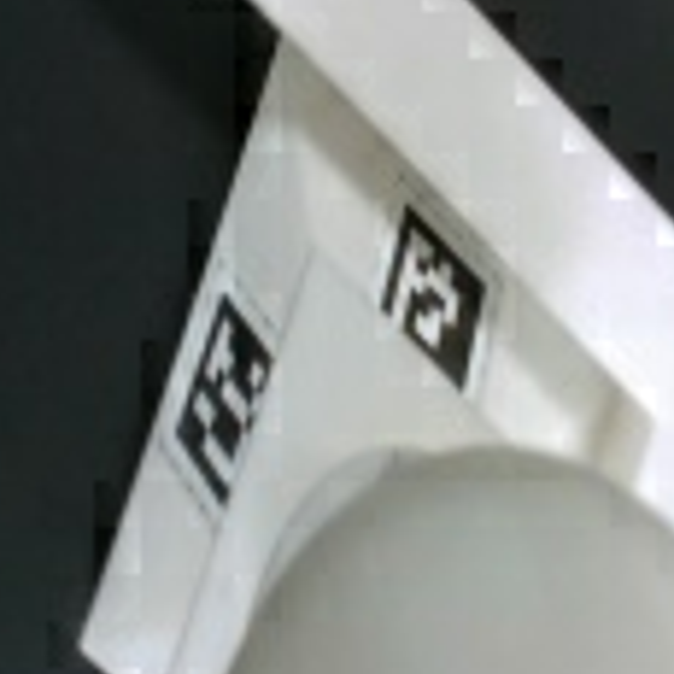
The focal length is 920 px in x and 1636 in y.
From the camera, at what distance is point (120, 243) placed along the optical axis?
0.668ft

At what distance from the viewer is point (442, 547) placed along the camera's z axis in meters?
0.08

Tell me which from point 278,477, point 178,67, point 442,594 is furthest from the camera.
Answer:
point 178,67

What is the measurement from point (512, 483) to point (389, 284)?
4.22 inches

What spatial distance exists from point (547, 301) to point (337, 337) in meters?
0.06

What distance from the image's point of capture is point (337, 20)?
171mm

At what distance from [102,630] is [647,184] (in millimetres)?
132

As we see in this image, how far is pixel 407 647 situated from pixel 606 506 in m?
0.02

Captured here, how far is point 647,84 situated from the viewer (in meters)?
0.21

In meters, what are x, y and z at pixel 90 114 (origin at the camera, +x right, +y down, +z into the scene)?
(-0.053, -0.027, 0.201)

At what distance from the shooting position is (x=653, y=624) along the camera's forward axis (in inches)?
3.10

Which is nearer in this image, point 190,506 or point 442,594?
point 442,594

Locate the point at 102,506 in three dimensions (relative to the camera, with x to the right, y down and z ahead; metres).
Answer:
(-0.052, 0.021, 0.208)

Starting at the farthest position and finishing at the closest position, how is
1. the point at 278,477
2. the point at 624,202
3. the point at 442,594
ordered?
the point at 624,202
the point at 278,477
the point at 442,594

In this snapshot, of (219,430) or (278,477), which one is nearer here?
(278,477)

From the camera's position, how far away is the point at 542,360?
7.78 inches

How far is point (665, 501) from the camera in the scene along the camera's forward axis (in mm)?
185

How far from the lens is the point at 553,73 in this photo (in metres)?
0.20

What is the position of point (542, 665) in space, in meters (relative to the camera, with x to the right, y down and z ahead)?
(0.017, 0.016, 0.077)

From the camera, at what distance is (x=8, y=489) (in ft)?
0.68

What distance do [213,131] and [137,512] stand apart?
49mm

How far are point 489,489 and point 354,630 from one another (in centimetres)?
1.5
